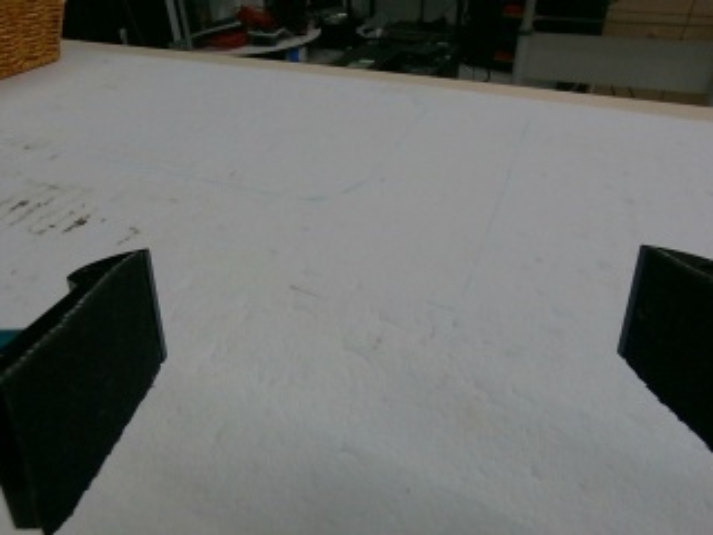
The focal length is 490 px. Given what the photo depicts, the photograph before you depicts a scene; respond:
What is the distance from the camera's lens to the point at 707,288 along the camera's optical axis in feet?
0.246

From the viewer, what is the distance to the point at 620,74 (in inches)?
61.51

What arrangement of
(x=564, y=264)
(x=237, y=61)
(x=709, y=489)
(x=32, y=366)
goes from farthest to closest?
(x=237, y=61) > (x=564, y=264) > (x=709, y=489) > (x=32, y=366)

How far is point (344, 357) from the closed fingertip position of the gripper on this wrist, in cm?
6.2

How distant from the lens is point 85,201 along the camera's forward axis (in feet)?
0.841

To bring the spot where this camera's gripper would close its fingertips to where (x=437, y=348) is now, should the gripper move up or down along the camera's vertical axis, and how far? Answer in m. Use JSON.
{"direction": "down", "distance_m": 0.022}

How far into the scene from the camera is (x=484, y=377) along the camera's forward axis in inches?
6.33

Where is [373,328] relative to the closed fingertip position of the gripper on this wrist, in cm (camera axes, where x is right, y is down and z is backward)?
(0.0, 1.6, -6.6)

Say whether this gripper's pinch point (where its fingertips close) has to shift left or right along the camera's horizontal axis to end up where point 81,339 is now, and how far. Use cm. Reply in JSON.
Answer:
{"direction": "left", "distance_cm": 4.5}

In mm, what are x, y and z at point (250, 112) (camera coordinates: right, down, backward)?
(-79, -115, -356)

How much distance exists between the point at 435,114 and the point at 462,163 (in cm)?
7.9

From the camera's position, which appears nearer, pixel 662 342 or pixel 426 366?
pixel 662 342

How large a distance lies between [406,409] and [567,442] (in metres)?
0.047

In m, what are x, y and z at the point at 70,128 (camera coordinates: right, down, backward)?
(-0.207, -0.101, -0.342)

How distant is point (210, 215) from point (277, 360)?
0.107 m

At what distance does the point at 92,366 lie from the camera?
0.230 feet

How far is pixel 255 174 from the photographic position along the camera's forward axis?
27.8 cm

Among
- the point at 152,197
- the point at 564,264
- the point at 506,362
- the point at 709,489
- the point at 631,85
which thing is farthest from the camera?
the point at 631,85

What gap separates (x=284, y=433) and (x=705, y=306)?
11.1 cm

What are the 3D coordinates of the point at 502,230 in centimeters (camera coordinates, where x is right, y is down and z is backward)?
(6.8, -1.7, -22.9)

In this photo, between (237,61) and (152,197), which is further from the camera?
(237,61)

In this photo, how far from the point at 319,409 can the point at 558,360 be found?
0.082 meters

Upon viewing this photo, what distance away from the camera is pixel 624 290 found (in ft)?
0.637

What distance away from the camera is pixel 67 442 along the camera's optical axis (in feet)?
0.209

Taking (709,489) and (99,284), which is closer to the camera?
(99,284)

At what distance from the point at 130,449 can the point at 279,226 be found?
12.3cm

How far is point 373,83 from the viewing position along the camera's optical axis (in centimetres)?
40.7
